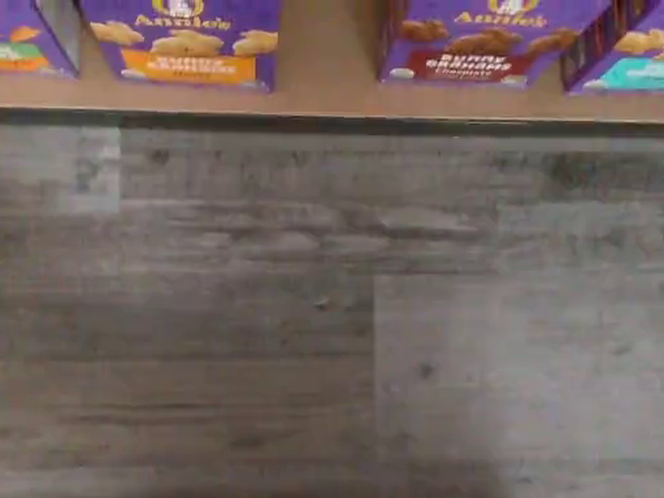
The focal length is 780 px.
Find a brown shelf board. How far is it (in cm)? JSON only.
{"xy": [330, 35], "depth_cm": 71.2}
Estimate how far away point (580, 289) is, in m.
0.793
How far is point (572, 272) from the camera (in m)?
0.793
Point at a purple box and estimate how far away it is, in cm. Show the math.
Pixel: (174, 42)
Endpoints: (102, 45), (277, 45)
Apparent size = 277 - 102 = 175 px
Real size ≈ 13.5 cm
Distance = focal length · real size / apparent size = 780 · 13.5 / 175 = 60.2 cm
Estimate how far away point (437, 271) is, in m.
0.782
